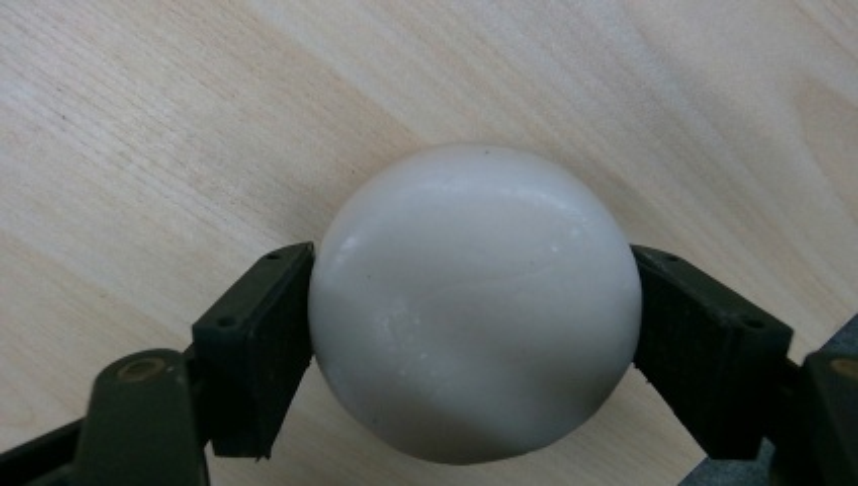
**Determine the physical width of the round white soap bar seen at (474, 288). A rough figure will do.**
about 6 cm

**I want to know how far the round white soap bar seen at (474, 288) is from the camera. A rough figure will do.**
about 7 cm

